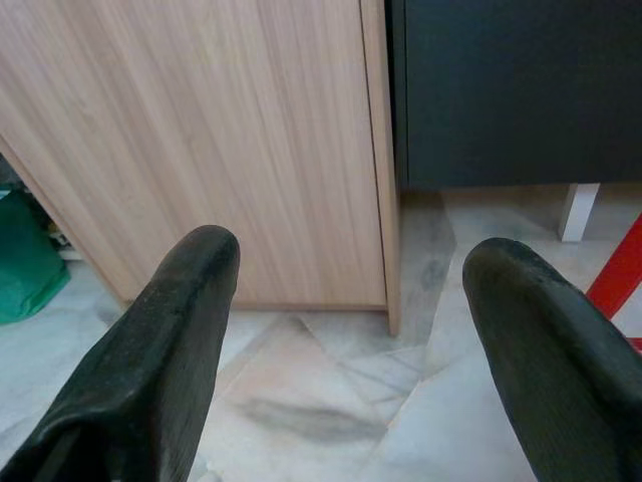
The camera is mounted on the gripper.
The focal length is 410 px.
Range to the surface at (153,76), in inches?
Its depth is about 19.9 in.
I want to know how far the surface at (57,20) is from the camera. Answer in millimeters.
About 477 mm.
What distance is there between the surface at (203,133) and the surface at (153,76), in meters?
I get 0.089 m.
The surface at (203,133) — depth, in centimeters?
Somewhere near 54.6 cm.
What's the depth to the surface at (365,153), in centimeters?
52.6 cm.
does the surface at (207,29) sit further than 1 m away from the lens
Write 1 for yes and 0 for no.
0
